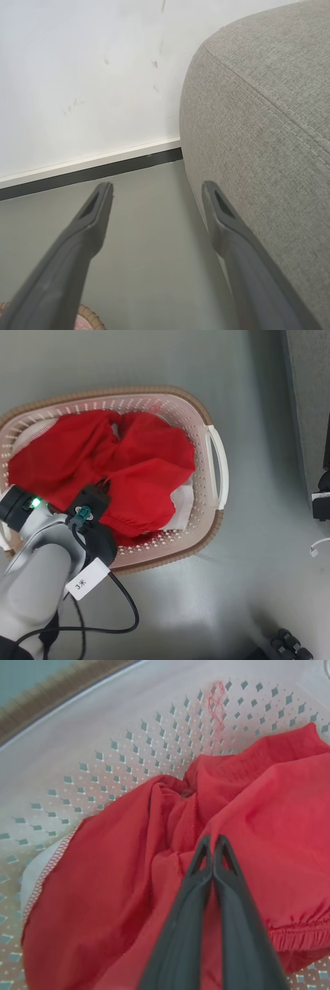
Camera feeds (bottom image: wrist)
Out of pixel (84, 771) and the basket near (55, 751), closest to the camera is the basket near (55, 751).
Pixel (224, 774) has a depth from the camera of 7.5 inches.
Pixel (249, 728) lies at roughly 8.2 inches from the camera.
The distance from the camera to pixel (178, 671) is 6.2 inches.
The distance of pixel (178, 671) from the basket near (55, 751) is about 3.9 inches.
The depth of pixel (9, 890) is 6.5 inches.
Between pixel (166, 699) and pixel (240, 733), the one that lies farther from the camera is pixel (240, 733).
The 3D distance between pixel (9, 890) and pixel (224, 774) comes to 7.2 inches.
